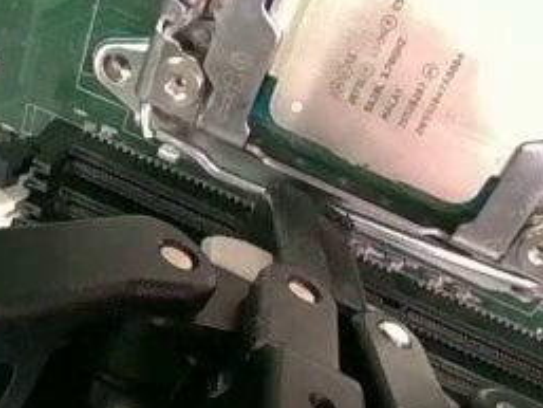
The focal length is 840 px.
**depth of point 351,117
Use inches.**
5.6 in

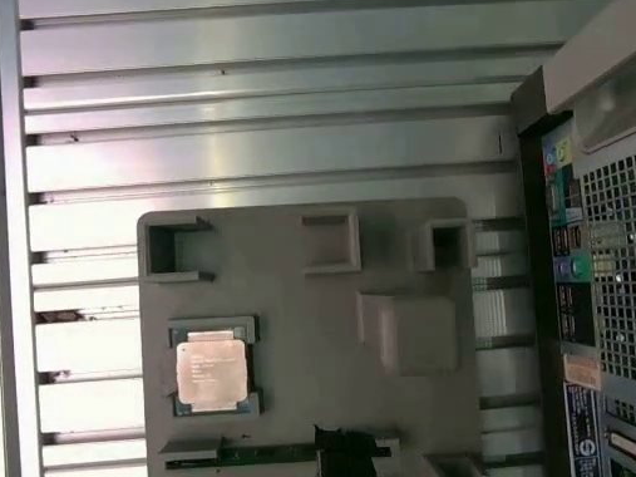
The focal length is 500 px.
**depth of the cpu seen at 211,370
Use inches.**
11.8 in

